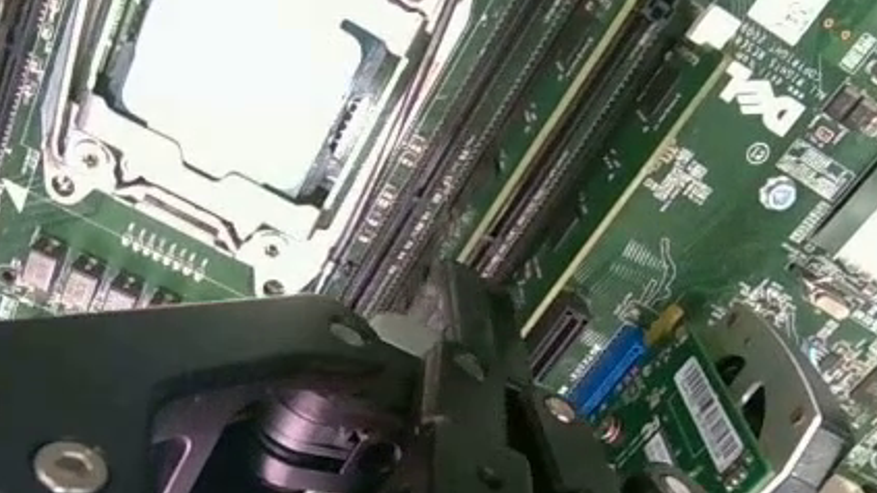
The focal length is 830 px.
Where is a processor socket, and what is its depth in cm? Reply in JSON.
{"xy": [266, 27], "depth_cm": 17.1}
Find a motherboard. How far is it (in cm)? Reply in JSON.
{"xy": [739, 112], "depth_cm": 18.4}
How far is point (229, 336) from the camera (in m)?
0.103
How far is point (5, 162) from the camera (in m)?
0.195
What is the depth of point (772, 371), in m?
0.163
